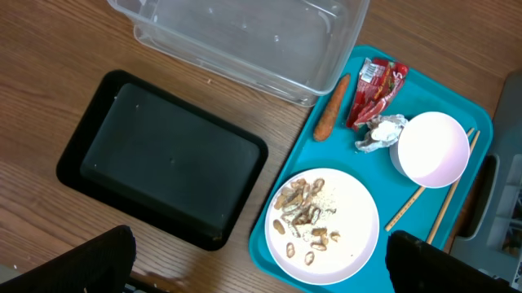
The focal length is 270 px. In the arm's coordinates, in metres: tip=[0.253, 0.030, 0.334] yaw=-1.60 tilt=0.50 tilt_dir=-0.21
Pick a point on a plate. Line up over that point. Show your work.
Plate: at (339, 261)
Where the gripper would land: (239, 175)
Gap right in the image ~ 0.167 m
Gap up in the image ~ -0.141 m
Image right, in the arm's axes = (cos(yaw), sin(yaw)) = (cos(-1.60), sin(-1.60)) = (-0.029, -1.000)
Image up, in the arm's axes = (-sin(yaw), cos(yaw)) = (1.000, -0.029)
Move = gap right * image right + gap up * image up = 0.167 * (-0.029, -1.000) + (-0.141) * (1.000, -0.029) = (-0.146, -0.163) m
New position = tip + move = (0.253, 0.030) + (-0.146, -0.163) = (0.107, -0.133) m
Distance to move = sqrt((-0.146)**2 + (-0.163)**2) = 0.219 m
Lined up to begin with (within 0.02 m)? 0.219 >= 0.02, so no
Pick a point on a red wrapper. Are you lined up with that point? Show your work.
Red wrapper: at (383, 73)
Where the gripper would land: (239, 175)
Gap right in the image ~ 0.235 m
Gap up in the image ~ 0.171 m
Image right, in the arm's axes = (cos(yaw), sin(yaw)) = (cos(-1.60), sin(-1.60)) = (-0.029, -1.000)
Image up, in the arm's axes = (-sin(yaw), cos(yaw)) = (1.000, -0.029)
Move = gap right * image right + gap up * image up = 0.235 * (-0.029, -1.000) + 0.171 * (1.000, -0.029) = (0.164, -0.240) m
New position = tip + move = (0.253, 0.030) + (0.164, -0.240) = (0.417, -0.210) m
Distance to move = sqrt(0.164**2 + (-0.240)**2) = 0.291 m
Lined up (within 0.02 m)? 0.291 >= 0.02, so no
